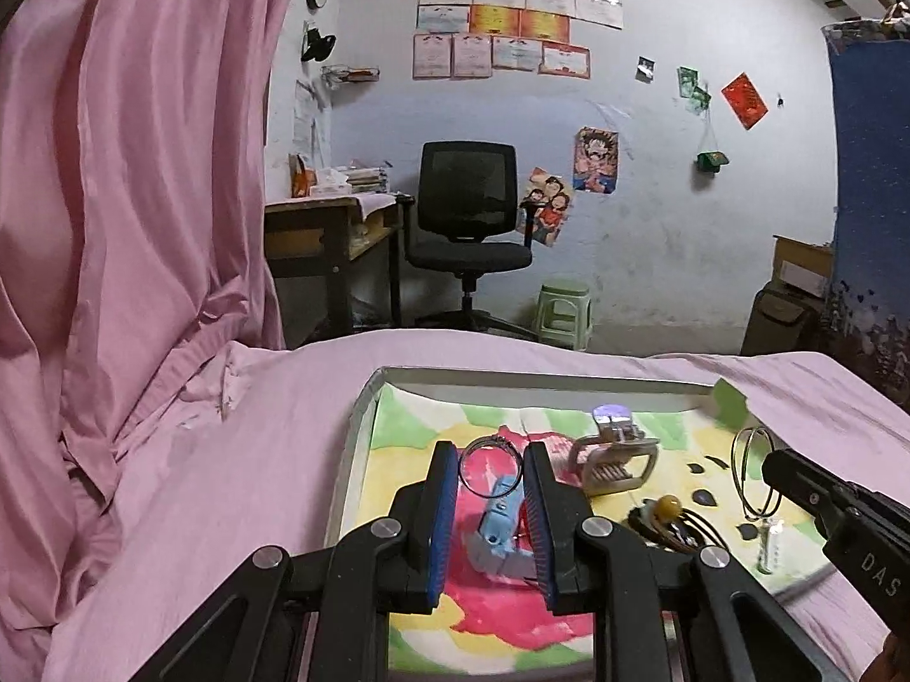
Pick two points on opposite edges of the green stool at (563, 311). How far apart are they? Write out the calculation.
Real size ≈ 27.3 cm
Endpoints: (537, 307), (591, 317)
Size in the image = √((591 - 537)² + (317 - 307)²) = 55 px
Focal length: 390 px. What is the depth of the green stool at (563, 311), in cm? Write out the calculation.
Depth = focal length · real size / size in the image = 390 · 27.3 / 55 = 193.6 cm
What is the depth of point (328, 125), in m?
1.597
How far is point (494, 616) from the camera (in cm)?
15.3
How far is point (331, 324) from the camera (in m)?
0.896
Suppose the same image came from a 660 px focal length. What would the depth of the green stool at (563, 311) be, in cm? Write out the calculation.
Depth = focal length · real size / size in the image = 660 · 27.3 / 55 = 327.6 cm
